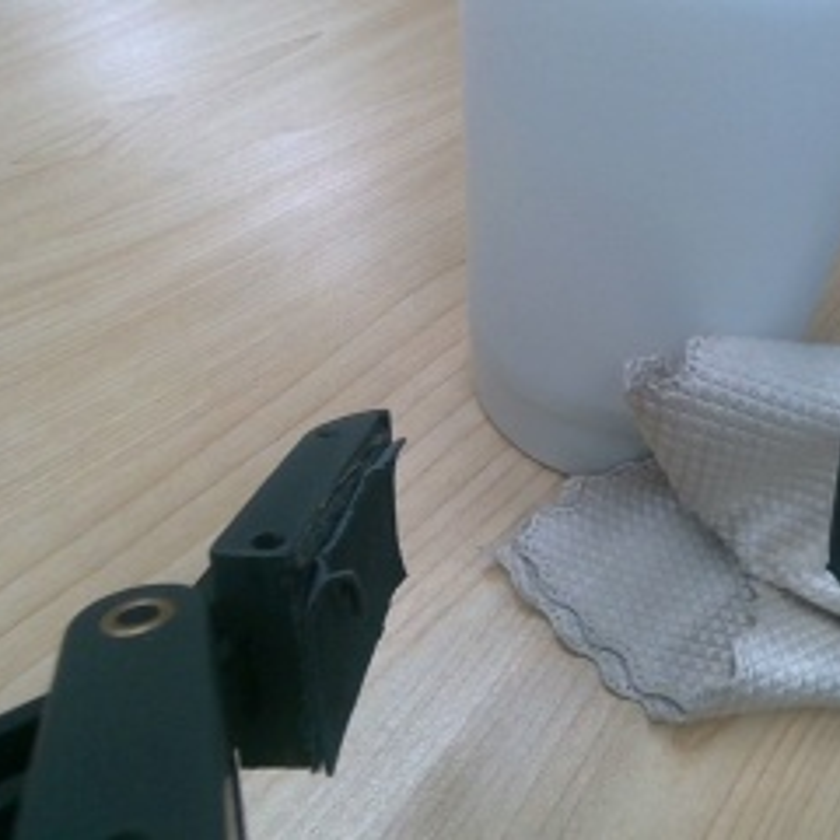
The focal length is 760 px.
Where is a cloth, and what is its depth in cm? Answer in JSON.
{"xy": [666, 565], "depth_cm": 17.8}
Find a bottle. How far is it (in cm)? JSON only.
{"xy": [677, 120], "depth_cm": 11.7}
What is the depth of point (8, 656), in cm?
15.8
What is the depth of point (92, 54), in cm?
30.7
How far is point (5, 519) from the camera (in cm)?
17.8
